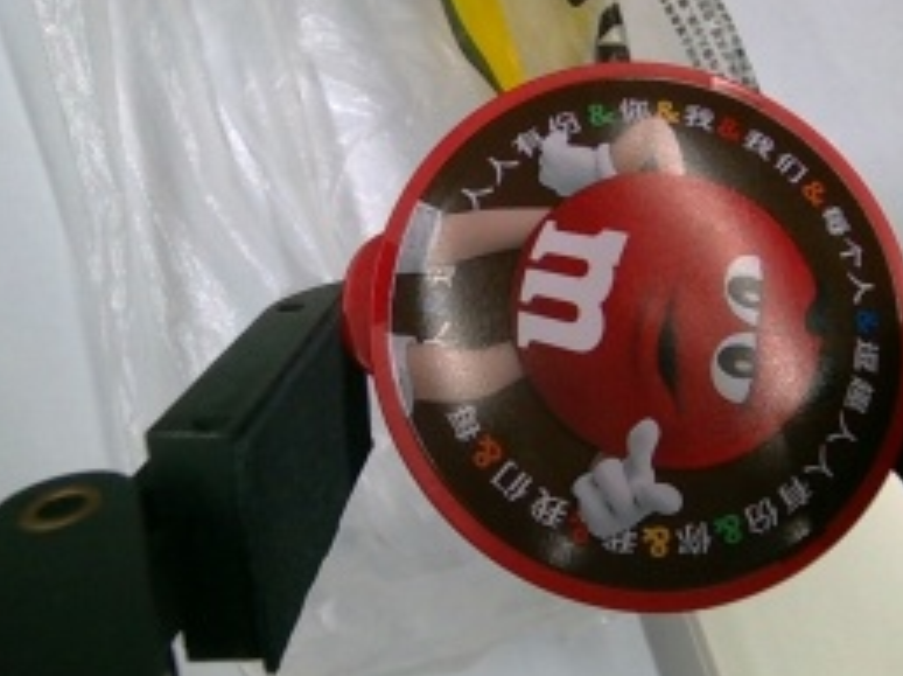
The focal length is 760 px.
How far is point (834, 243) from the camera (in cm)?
8.6
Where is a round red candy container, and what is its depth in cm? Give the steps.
Pixel: (642, 330)
Endpoints: (519, 89), (766, 584)
Size in the image = √((766 − 519)² + (584 − 89)²) = 553 px
True size ≈ 6.1 cm
Depth = focal length × true size / size in the image = 760 × 6.1 / 553 = 8.4 cm
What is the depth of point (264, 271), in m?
0.258
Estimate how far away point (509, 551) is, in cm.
8.1
